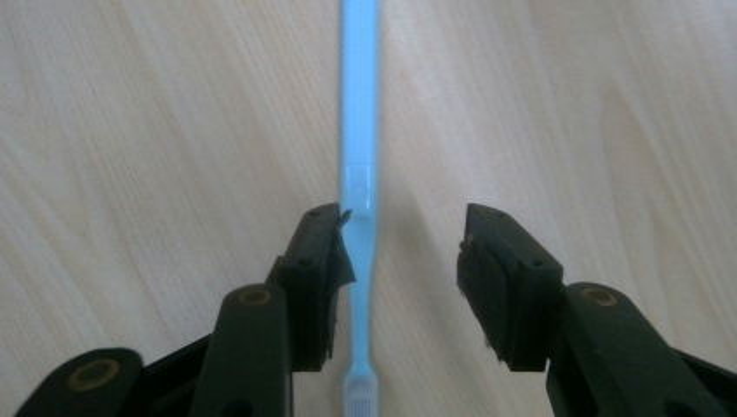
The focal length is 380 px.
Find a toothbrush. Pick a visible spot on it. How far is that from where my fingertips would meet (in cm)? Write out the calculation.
Where the fingertips would meet: at (397, 237), depth ≈ 11.2 cm
Toothbrush: at (358, 117), depth ≈ 12.7 cm
Ahead = object depth − fingertip depth = 12.7 − 11.2 = 1.5 cm
Right of the fingertips ≈ -1.2 cm
Down from the fingertips ≈ -3.9 cm
Straight-line distance = √(ahead² + right² + down²) = √(1.5² + (-1.2)² + (-3.9)²) = 4.3 cm
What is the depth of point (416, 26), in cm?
12.9
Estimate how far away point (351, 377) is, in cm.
13.6
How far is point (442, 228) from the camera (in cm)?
13.4
